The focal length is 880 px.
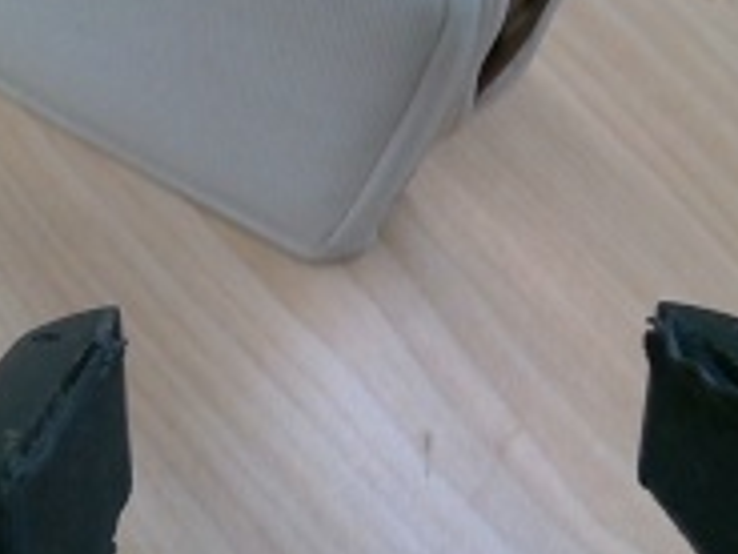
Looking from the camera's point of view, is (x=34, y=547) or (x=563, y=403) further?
(x=563, y=403)

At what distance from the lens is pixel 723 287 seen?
241 mm

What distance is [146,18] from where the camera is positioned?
0.15 meters

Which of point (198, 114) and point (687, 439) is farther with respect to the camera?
point (198, 114)

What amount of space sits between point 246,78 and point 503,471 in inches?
3.94

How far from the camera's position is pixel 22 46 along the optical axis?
0.588ft

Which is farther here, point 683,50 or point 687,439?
point 683,50

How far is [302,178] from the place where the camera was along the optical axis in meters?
0.17

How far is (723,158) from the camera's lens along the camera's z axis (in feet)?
0.87

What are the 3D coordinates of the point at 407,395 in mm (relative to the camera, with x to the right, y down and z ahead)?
(8, 26, 193)

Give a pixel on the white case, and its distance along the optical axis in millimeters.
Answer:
(70, 2), 160 millimeters

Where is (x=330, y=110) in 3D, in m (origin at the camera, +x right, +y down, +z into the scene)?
(-0.007, -0.029, 0.154)

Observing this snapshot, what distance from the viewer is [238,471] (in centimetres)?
17.3

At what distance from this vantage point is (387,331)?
0.20 meters

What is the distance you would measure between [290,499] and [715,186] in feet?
0.53

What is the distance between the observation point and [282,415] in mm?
182

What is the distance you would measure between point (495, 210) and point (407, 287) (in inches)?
1.44

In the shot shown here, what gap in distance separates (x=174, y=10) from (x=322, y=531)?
10.2 centimetres
